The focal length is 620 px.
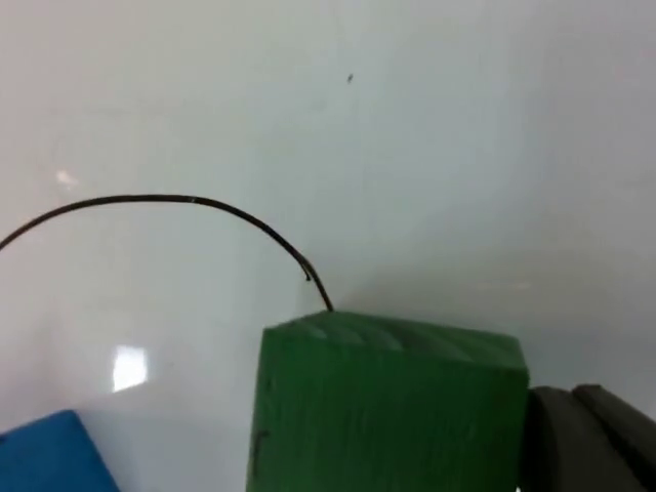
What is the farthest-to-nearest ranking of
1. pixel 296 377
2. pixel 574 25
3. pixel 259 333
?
pixel 259 333, pixel 574 25, pixel 296 377

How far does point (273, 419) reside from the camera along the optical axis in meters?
0.114

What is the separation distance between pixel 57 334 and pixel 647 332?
0.160m

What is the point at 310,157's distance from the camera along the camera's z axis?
16.8 centimetres

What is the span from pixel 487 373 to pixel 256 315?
0.079 metres

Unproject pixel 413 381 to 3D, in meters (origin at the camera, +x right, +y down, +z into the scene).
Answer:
(0.015, 0.021, 0.110)

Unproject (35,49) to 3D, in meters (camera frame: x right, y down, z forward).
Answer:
(-0.088, -0.064, 0.190)

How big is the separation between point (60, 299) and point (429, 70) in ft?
0.408

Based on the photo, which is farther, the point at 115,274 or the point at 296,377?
the point at 115,274

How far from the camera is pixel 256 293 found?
0.563 feet

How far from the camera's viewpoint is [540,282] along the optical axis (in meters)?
0.153

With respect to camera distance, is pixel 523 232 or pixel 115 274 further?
pixel 115 274

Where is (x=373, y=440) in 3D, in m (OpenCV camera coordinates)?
(0.008, 0.031, 0.110)

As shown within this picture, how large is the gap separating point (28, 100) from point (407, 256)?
0.407ft

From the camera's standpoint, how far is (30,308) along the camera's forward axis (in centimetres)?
19.0

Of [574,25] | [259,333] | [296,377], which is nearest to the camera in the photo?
[296,377]

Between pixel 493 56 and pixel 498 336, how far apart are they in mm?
69

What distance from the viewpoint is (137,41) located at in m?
0.181

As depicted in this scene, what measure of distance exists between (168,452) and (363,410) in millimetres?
89

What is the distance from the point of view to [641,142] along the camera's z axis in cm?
14.7

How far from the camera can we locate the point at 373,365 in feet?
0.368

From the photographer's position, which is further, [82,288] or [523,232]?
[82,288]

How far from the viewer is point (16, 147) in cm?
19.1
